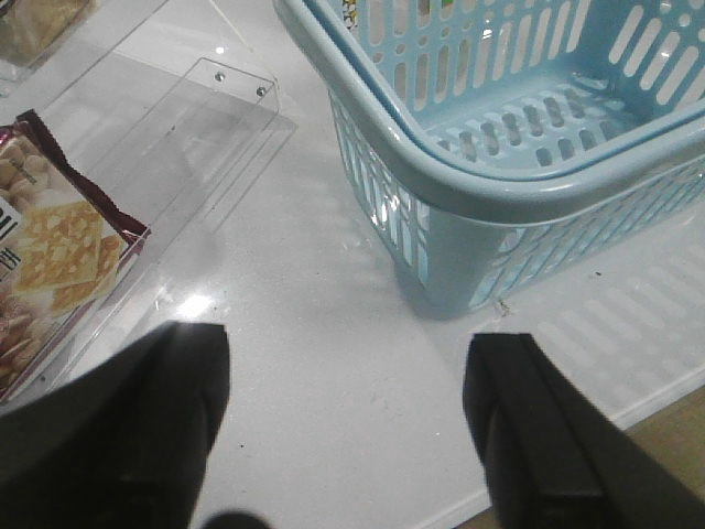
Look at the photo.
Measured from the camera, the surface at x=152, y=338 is 101 millimetres away.
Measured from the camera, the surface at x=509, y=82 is 472 millimetres away.
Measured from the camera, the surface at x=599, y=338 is 366 millimetres away.
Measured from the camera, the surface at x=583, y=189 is 209 millimetres away.
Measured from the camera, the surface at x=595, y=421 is 84 millimetres away.
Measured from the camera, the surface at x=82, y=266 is 358 millimetres away.
